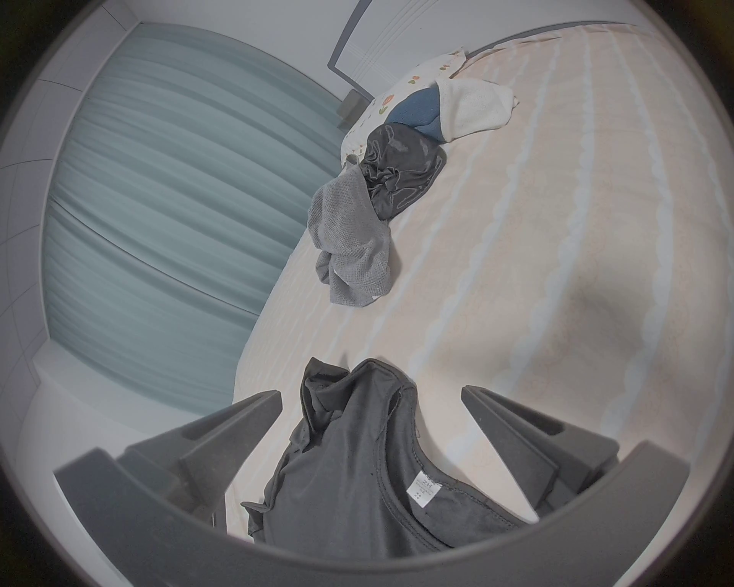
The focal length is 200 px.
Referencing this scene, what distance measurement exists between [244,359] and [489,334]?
1.320 meters

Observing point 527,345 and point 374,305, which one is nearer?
point 527,345

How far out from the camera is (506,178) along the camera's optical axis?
17.1 cm

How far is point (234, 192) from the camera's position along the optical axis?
1.055 meters

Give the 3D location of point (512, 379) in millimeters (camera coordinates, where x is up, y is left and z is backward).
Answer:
(-59, -101, -111)

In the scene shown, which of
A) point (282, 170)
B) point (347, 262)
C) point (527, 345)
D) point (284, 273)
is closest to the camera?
point (527, 345)

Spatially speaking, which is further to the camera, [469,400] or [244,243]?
[244,243]

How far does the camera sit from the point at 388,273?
249 millimetres

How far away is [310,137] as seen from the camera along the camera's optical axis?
3.695 ft

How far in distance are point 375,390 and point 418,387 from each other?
5.1 centimetres

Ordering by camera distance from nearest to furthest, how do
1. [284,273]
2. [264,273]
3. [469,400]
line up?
[469,400] → [284,273] → [264,273]

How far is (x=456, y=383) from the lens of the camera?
0.465 ft

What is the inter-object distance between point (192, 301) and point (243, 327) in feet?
1.478

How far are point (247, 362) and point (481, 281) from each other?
3.772 ft

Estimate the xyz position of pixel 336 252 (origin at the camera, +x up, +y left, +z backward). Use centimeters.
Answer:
(5.6, 4.1, -26.5)

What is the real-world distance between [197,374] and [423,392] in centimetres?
218.4

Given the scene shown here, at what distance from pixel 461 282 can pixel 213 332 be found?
181.0cm

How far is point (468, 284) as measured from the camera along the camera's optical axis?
0.562ft

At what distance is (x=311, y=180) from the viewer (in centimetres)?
121.9

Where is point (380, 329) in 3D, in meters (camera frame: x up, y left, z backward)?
(-0.043, -0.018, -0.239)

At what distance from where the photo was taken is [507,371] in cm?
11.7

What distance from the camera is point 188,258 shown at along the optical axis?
1087mm

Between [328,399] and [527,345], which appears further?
[328,399]
